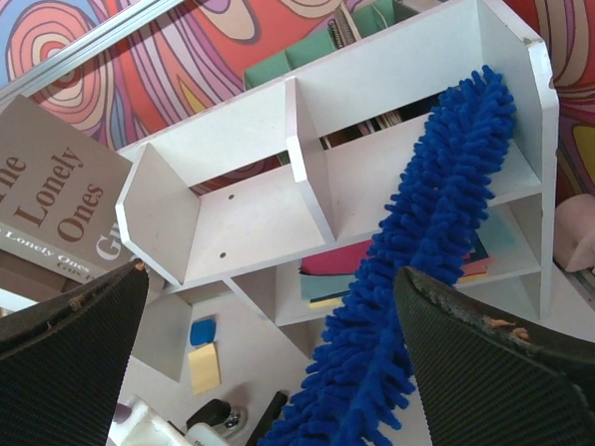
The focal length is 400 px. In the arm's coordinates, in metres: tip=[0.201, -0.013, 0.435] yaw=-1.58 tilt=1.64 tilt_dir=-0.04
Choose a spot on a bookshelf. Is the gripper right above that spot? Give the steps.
Bookshelf: at (243, 234)
Going straight down, the gripper lands at: (380, 406)
Offset right in the picture ≈ -0.130 m
Offset up in the picture ≈ 0.222 m
Picture right, in the arm's axes = (cos(yaw), sin(yaw)) = (cos(-1.58), sin(-1.58)) = (-0.009, -1.000)
Picture up, in the arm's axes = (-sin(yaw), cos(yaw)) = (1.000, -0.009)
Move = offset right * picture right + offset up * picture up = -0.130 * (-0.009, -1.000) + 0.222 * (1.000, -0.009) = (0.223, 0.128) m
New position = tip + move = (0.201, -0.013) + (0.223, 0.128) = (0.424, 0.115) m
Length of the move = sqrt(0.223^2 + 0.128^2) = 0.257 m
Lined up (within 0.02 m)? 0.257 >= 0.02, so no
